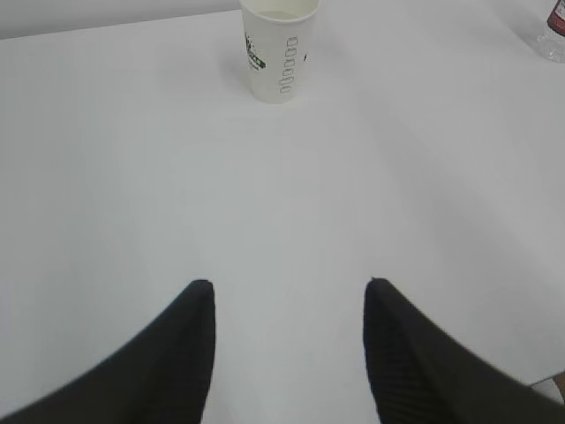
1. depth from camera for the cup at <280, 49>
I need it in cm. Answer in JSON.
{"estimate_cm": 45.0}
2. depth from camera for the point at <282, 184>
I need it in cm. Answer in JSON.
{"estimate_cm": 44.5}
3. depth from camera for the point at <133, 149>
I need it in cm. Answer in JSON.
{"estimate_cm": 46.6}
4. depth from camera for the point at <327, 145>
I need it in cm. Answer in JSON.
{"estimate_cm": 48.2}
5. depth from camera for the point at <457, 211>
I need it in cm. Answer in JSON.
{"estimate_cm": 43.2}
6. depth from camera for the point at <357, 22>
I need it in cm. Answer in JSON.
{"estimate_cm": 63.4}
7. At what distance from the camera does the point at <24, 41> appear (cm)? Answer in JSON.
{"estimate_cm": 57.5}
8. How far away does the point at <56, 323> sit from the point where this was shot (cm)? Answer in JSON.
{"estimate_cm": 34.8}
